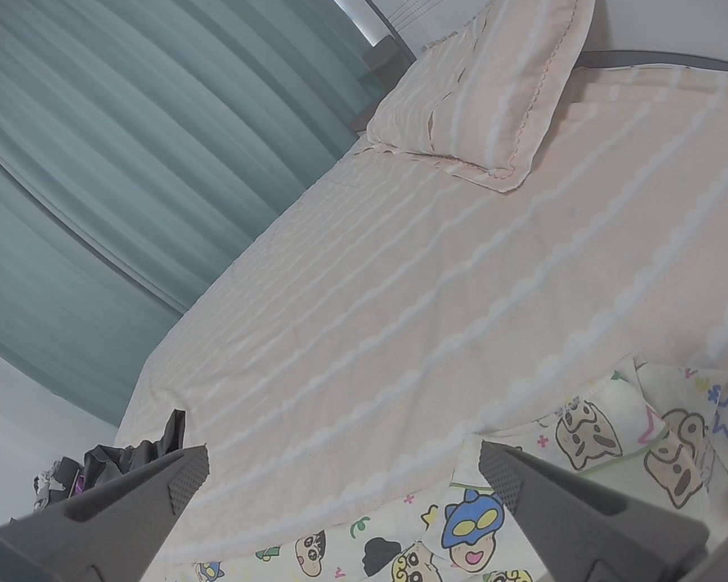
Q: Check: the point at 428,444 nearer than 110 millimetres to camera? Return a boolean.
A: false
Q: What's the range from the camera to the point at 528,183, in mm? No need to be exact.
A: 335
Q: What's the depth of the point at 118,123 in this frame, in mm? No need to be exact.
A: 992
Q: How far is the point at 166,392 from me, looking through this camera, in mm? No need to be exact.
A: 745
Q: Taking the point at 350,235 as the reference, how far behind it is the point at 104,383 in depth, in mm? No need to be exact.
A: 1060
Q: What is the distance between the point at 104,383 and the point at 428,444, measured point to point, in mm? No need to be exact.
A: 2514
